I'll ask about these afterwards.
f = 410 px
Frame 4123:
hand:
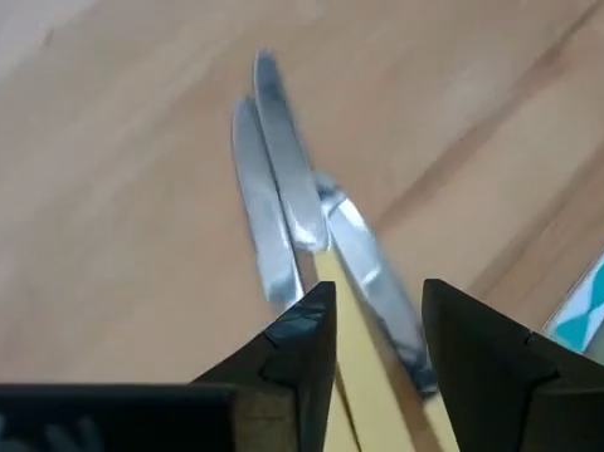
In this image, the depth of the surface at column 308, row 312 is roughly 3 inches.
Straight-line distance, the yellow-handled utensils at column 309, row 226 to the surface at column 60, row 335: 4 inches.
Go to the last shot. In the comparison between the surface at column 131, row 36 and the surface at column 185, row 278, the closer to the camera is the surface at column 185, row 278.
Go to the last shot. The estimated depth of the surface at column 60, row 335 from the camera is 7 inches.
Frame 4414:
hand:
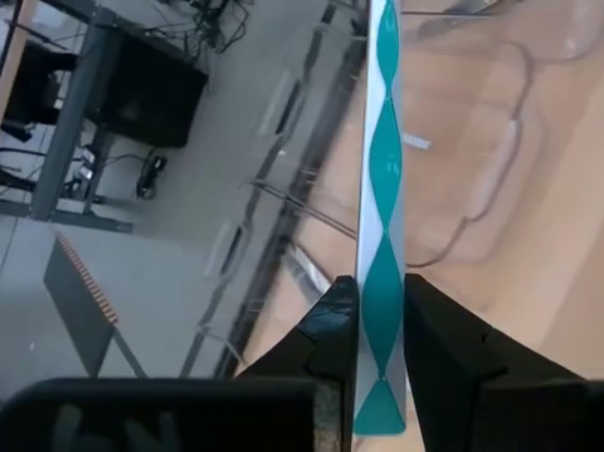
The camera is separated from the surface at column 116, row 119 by 87 inches.
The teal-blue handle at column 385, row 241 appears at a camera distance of 4 inches.
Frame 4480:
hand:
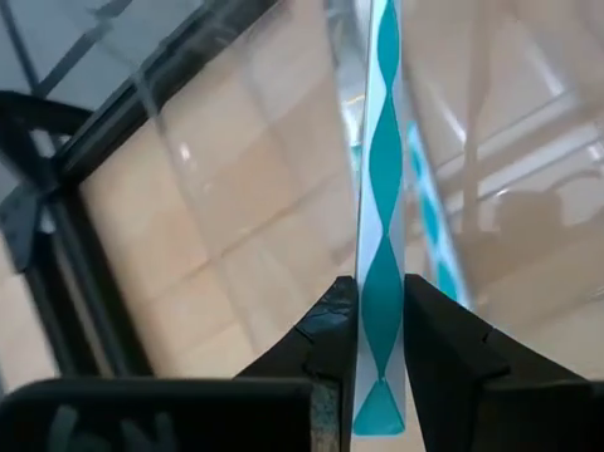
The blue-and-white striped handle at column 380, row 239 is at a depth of 4 inches.
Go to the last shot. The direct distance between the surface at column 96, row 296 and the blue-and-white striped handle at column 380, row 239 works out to 11 inches.
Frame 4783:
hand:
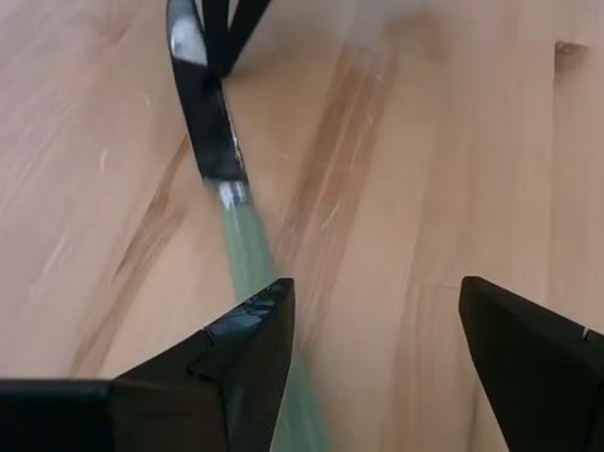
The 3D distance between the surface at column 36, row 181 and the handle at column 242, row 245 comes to 3 inches.
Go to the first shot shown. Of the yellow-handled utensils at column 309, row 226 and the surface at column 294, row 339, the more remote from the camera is the yellow-handled utensils at column 309, row 226.
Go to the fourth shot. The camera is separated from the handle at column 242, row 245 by 5 inches.
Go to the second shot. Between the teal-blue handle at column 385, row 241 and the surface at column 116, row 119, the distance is 94 inches.
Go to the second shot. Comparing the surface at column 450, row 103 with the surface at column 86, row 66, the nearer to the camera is the surface at column 450, row 103.
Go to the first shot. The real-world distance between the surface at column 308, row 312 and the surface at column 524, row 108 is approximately 6 inches.
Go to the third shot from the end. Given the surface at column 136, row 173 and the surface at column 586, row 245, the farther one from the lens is the surface at column 136, row 173.
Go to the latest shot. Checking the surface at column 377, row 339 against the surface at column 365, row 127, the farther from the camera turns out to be the surface at column 365, row 127.
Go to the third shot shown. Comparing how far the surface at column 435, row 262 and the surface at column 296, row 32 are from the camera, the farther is the surface at column 296, row 32.
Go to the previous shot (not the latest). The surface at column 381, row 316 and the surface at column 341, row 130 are 6 inches apart.
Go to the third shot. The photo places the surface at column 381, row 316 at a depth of 4 inches.
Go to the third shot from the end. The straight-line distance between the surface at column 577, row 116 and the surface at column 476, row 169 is 4 inches.
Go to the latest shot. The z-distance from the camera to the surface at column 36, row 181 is 6 inches.
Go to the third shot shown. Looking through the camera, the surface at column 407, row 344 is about 4 inches away.
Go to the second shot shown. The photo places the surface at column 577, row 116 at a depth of 12 inches.
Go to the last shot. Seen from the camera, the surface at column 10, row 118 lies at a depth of 7 inches.
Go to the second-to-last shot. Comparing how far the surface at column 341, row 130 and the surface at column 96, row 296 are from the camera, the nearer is the surface at column 341, row 130.
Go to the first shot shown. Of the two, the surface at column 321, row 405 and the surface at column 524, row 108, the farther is the surface at column 524, row 108.
